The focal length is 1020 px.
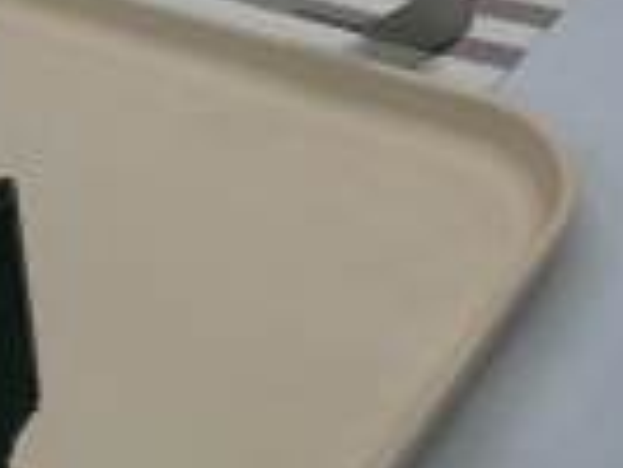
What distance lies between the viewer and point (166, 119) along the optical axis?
0.260 m

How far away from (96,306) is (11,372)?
0.410 feet

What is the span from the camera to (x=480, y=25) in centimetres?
27.7

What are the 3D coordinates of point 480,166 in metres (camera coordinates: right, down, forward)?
(0.039, -0.016, 0.228)

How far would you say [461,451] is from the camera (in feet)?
0.587

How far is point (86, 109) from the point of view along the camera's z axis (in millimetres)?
267

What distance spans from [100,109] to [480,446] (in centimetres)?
13.9

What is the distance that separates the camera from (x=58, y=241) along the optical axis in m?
0.231

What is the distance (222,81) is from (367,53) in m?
0.040

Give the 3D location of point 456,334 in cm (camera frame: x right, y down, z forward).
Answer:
(2.8, 1.9, 19.5)

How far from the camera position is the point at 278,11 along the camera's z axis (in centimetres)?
29.6

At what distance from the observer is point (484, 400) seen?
0.186m

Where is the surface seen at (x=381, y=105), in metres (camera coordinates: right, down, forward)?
(0.018, -0.032, 0.245)

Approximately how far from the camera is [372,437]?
7.14 inches

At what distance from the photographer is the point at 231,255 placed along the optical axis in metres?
0.220
